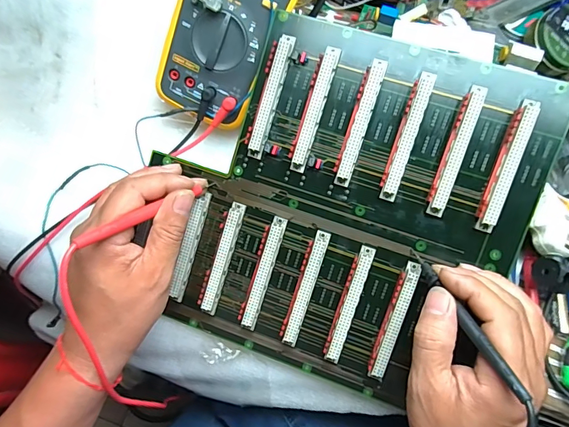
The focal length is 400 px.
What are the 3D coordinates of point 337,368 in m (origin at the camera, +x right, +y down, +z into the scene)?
(0.042, 0.123, 0.318)

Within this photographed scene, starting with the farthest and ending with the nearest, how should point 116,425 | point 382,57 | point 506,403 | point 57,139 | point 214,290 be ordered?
point 116,425 > point 57,139 > point 214,290 > point 382,57 > point 506,403

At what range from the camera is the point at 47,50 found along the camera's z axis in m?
0.368

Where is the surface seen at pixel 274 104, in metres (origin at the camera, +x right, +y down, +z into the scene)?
(-0.008, -0.083, 0.304)

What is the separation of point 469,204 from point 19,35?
0.426 meters

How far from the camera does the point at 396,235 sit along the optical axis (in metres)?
0.301

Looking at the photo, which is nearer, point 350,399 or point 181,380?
point 350,399

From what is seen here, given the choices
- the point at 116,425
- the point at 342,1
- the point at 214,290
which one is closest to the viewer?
the point at 214,290

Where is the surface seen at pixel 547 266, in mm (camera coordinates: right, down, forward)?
(210, 42, 317)

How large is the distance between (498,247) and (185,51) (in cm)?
28.4

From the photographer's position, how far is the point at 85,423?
278 millimetres

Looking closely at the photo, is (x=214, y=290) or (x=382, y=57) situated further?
(x=214, y=290)

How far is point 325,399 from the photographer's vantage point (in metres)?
0.340

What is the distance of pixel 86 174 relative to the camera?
0.358 metres

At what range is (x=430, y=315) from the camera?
0.251 meters

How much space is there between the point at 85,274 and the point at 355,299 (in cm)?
18.7

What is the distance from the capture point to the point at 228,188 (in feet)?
1.066

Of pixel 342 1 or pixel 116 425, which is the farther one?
pixel 116 425

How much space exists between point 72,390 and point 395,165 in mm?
266

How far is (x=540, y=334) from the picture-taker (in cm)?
25.7

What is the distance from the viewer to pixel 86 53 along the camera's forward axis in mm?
355

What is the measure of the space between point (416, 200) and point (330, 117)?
90mm

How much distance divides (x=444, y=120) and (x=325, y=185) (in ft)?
0.320
